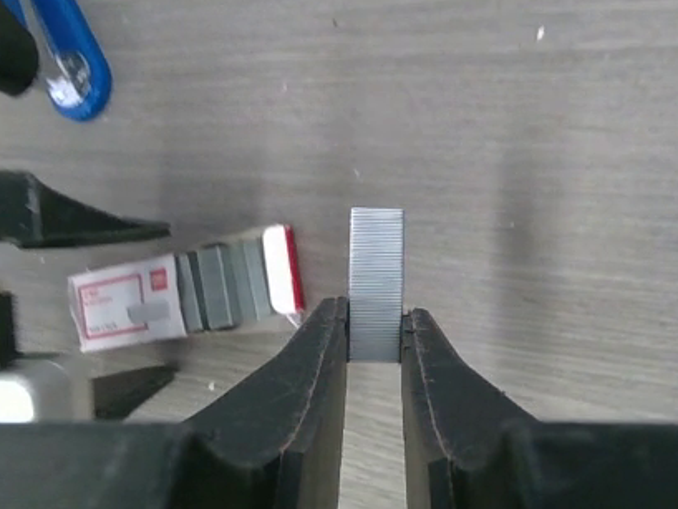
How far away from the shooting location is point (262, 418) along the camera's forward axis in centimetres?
8.4

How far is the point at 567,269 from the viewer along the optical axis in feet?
0.77

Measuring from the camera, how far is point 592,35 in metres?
0.23

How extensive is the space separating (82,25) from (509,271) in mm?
252

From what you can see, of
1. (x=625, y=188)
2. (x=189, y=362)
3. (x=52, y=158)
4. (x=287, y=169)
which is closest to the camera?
(x=625, y=188)

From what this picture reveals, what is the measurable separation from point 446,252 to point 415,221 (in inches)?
0.73

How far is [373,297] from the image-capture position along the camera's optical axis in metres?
0.15

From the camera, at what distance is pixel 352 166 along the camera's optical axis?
276mm

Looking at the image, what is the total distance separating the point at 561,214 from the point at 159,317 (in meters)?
0.19

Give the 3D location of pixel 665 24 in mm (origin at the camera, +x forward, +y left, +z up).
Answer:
(219, -116, 82)

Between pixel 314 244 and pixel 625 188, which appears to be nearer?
pixel 625 188

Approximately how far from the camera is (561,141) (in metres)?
0.24

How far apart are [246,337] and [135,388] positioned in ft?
0.17

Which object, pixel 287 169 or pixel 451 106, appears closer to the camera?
pixel 451 106

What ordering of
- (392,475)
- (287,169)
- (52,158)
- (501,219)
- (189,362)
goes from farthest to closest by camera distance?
(52,158), (189,362), (287,169), (392,475), (501,219)

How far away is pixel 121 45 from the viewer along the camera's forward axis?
1.094ft

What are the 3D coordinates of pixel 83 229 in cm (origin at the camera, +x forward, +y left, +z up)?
(24.8, 9.5, 0.9)

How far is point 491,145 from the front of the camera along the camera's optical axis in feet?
0.81

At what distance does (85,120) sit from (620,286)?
0.889ft

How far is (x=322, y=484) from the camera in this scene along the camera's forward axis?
8.8cm

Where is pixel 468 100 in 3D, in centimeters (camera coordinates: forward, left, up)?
(25.2, -5.1, 6.1)

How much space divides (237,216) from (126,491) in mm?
274

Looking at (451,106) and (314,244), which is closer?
(451,106)
